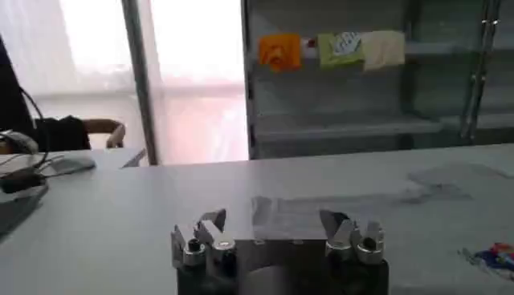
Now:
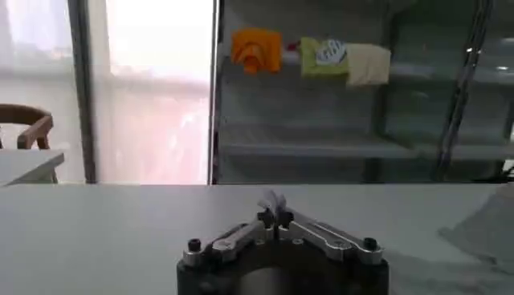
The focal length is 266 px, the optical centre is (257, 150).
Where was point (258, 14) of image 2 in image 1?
[281, 16]
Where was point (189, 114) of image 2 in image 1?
[230, 110]
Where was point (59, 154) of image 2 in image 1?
[142, 149]
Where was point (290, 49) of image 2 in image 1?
[310, 45]
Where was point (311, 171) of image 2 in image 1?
[343, 153]
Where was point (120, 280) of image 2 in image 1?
[197, 208]
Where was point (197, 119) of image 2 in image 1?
[236, 114]
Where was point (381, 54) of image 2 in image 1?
[395, 38]
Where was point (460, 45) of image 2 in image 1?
[476, 17]
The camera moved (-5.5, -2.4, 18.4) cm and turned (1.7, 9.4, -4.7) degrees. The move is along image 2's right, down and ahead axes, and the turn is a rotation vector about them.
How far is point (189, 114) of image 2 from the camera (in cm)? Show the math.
In image 1: (230, 110)
Lens distortion: small
Without the rotation = (230, 110) rotated by (-1.7, -9.4, 4.7) degrees = (188, 113)
Disparity in x = 188 - 189 = -1 px, too small to triangulate
Estimated depth ≈ 149.9 cm
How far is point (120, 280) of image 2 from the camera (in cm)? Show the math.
In image 1: (197, 208)
Lens distortion: small
Without the rotation = (197, 208) rotated by (-1.7, -9.4, 4.7) degrees = (143, 212)
Disparity in y = 212 - 280 = -68 px
Pixels from centre = 212 - 150 = 62 px
Depth = (focal length * move down - pixels from centre * move ahead) / disparity = (266 * (-2.4) - 62 * 18.4) / (-68) = (-638.4 - 1140.8) / (-68) = -1779.2 / (-68) = 26.2 cm
